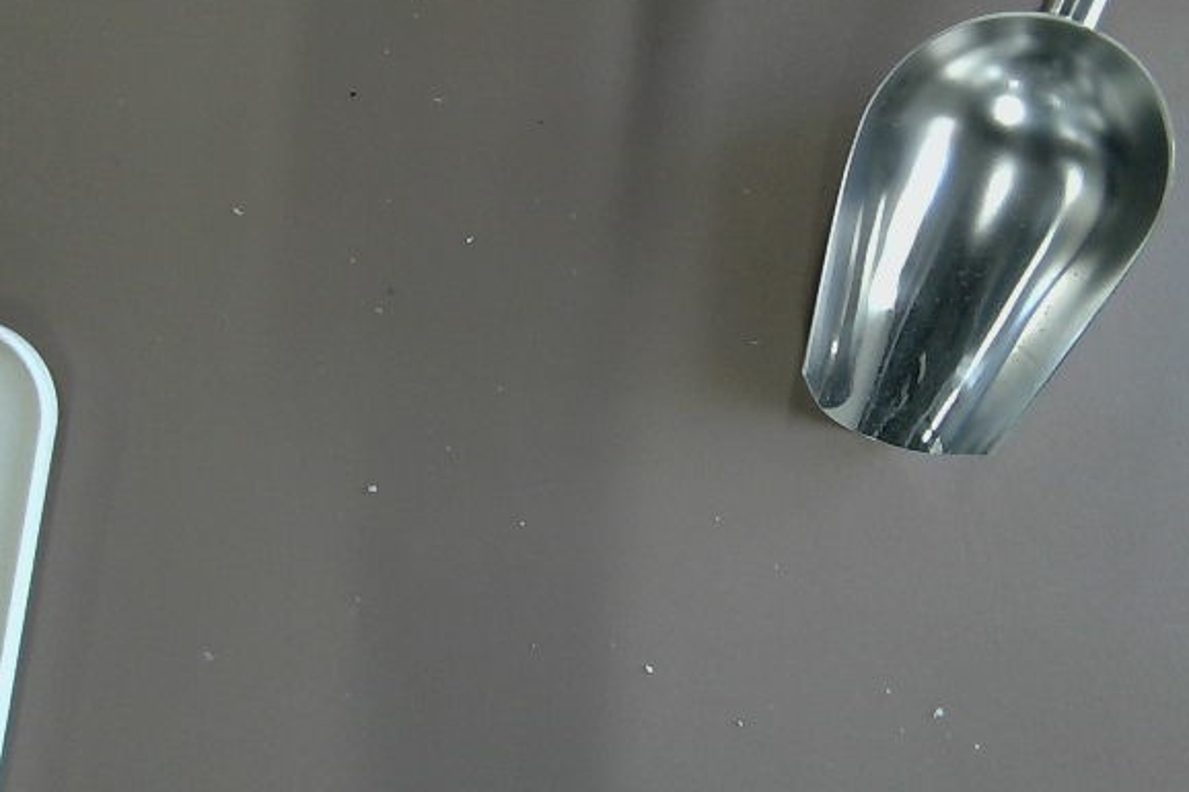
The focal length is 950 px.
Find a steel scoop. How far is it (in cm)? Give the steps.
Pixel: (992, 247)
Opposite edges: (890, 74), (1171, 168)
Apparent span = √((1171 - 890)² + (168 - 74)²) = 296 px
Physical span ≈ 9.0 cm
Depth = focal length · physical span / apparent span = 950 · 9.0 / 296 = 28.9 cm
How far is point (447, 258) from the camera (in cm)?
34.3
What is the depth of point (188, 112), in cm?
34.8
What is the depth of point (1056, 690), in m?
0.332
